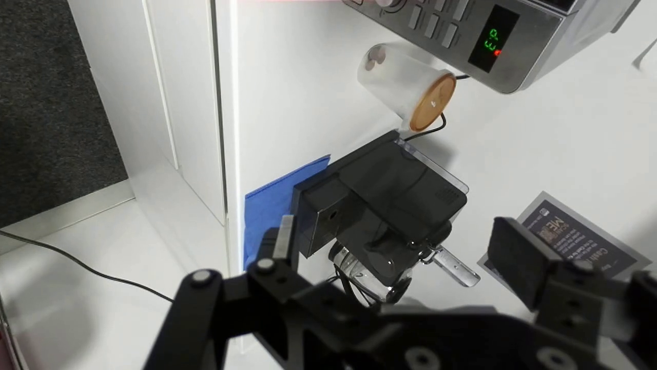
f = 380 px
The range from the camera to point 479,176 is 98.5 centimeters.
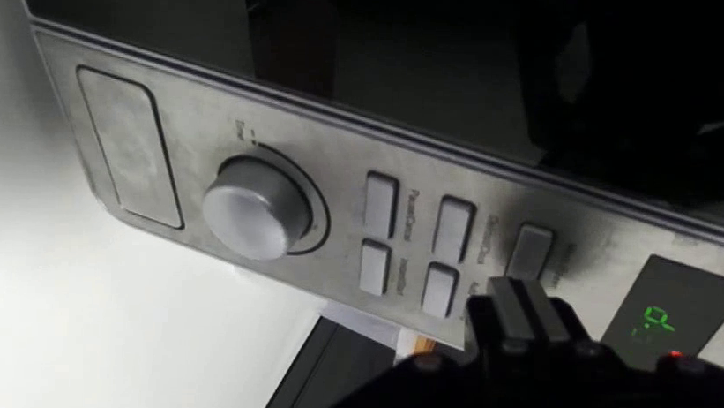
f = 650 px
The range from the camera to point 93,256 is 29.2 centimeters.
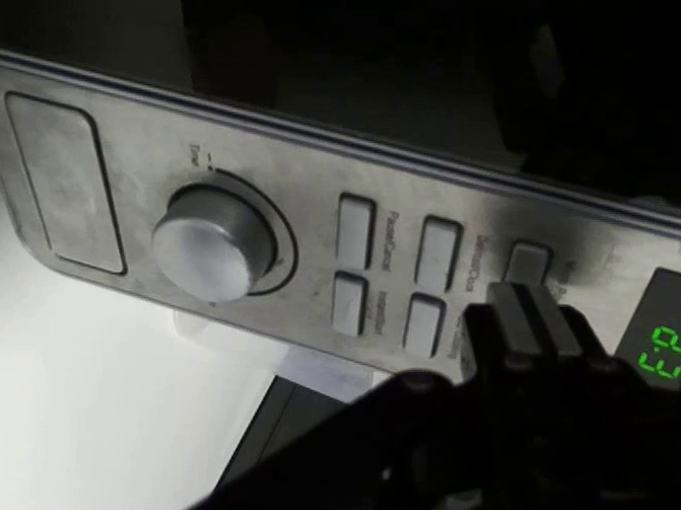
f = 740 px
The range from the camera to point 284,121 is 17.2 centimeters.
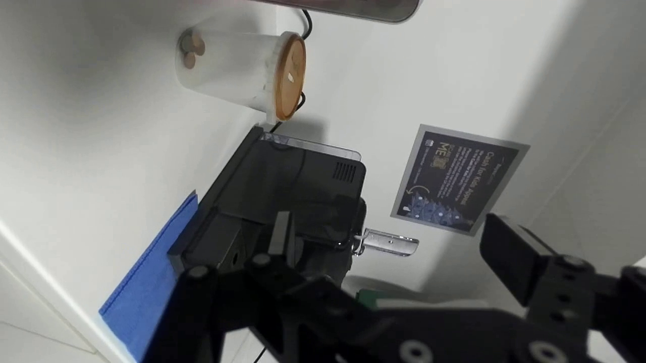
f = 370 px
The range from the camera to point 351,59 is 76.9 centimeters.
